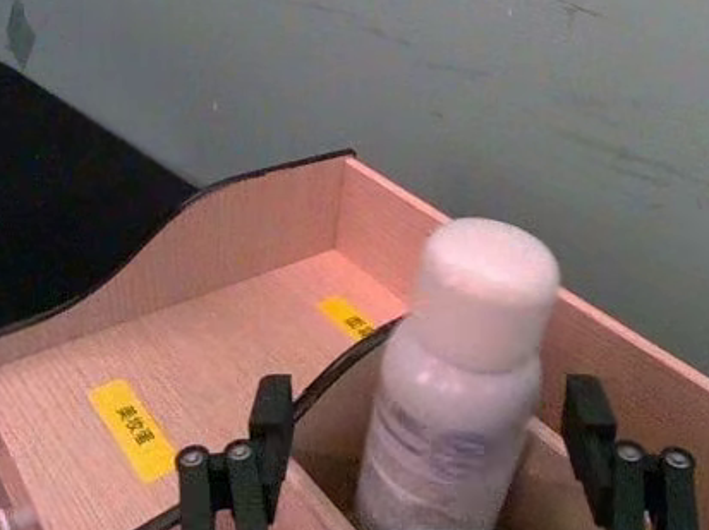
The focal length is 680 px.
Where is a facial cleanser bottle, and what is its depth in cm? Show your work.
Pixel: (457, 371)
Edge pixels: (379, 366), (537, 399)
Size in the image = √((537 - 379)² + (399 - 366)²) = 161 px
Actual size ≈ 4.2 cm
Distance from the camera = focal length · actual size / size in the image = 680 · 4.2 / 161 = 17.7 cm
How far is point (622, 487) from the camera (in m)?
0.131
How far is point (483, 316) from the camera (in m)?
0.162
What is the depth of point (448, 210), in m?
0.403
